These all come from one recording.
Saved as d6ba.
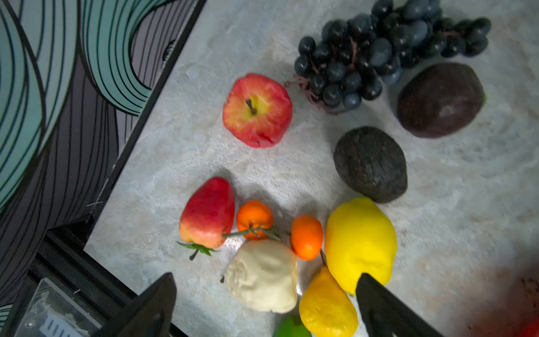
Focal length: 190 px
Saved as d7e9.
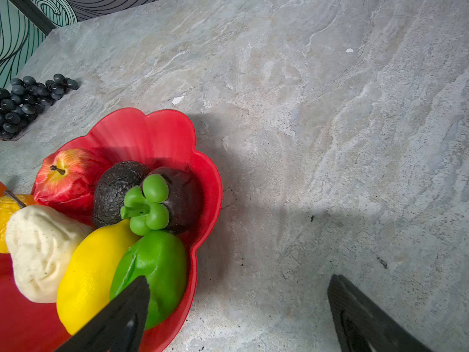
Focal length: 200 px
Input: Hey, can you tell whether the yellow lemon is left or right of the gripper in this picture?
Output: Left
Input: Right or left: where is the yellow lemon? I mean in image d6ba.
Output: Right
